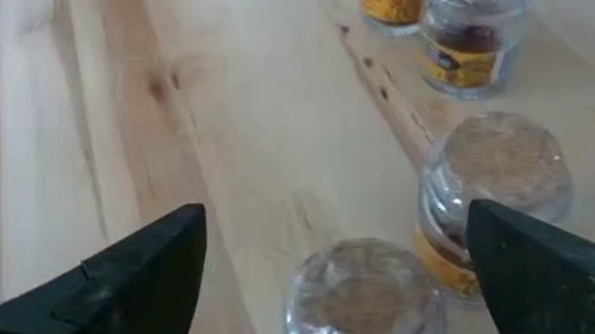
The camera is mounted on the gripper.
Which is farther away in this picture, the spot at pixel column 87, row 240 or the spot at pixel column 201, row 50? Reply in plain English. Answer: In this photo, of the spot at pixel column 87, row 240 and the spot at pixel column 201, row 50, the more distant one is the spot at pixel column 201, row 50.
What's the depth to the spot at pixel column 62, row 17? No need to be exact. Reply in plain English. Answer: Looking through the camera, the spot at pixel column 62, row 17 is about 29 cm away.
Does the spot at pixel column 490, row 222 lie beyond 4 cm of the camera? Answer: yes
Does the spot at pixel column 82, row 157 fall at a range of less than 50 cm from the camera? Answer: yes
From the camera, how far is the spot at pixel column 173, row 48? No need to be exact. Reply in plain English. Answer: In camera coordinates, the spot at pixel column 173, row 48 has a depth of 26 cm.
